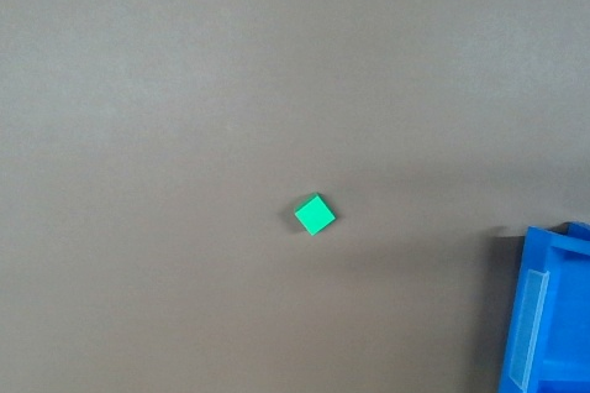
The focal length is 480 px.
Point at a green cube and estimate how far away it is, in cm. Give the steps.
Pixel: (315, 214)
Edges: (303, 200), (324, 227)
Size in pixels = √((324 - 303)² + (227 - 200)²) = 34 px
Real size ≈ 4.1 cm
Depth = focal length · real size / size in pixels = 480 · 4.1 / 34 = 57.9 cm
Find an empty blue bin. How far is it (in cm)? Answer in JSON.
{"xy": [563, 345], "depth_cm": 63.0}
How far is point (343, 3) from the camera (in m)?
0.540
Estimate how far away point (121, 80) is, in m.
0.567
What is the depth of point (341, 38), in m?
0.549
